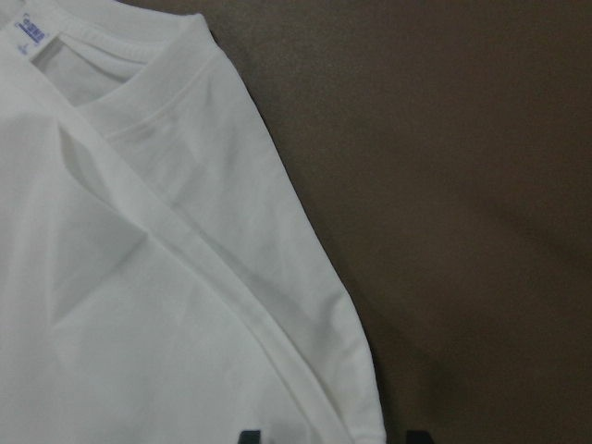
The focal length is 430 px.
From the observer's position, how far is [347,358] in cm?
16.4

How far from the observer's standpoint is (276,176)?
18.3cm

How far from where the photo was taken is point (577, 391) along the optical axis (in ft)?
0.488

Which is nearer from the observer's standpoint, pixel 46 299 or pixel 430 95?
pixel 430 95

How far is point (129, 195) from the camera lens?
7.82 inches

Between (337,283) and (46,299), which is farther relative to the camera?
(46,299)

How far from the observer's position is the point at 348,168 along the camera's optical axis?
17.9 centimetres

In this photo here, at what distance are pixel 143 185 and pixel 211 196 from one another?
3.5cm

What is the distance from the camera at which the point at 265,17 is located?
0.197 metres

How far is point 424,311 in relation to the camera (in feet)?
0.539

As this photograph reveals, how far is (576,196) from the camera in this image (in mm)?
157

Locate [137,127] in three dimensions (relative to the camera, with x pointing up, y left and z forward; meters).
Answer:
(0.045, 0.076, 0.204)

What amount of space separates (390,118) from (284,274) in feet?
0.255

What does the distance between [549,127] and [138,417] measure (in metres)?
0.201

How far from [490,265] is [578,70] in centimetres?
8.2

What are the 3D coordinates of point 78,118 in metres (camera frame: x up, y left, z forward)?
(0.050, 0.109, 0.212)

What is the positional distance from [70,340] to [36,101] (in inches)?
4.83

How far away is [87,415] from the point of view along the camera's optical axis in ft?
0.601

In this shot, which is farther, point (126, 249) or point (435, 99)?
point (126, 249)

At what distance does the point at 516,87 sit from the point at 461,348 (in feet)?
0.338

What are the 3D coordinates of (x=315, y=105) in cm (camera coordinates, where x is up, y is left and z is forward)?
(5.0, -0.8, 18.6)
